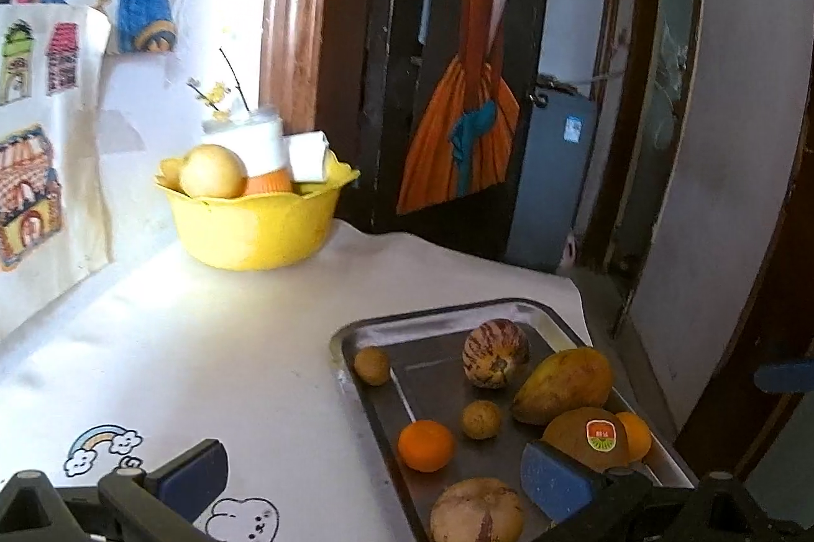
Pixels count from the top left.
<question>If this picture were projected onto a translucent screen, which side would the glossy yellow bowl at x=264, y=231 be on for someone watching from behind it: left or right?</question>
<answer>right</answer>
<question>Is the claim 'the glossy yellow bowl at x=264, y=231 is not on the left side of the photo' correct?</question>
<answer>no</answer>
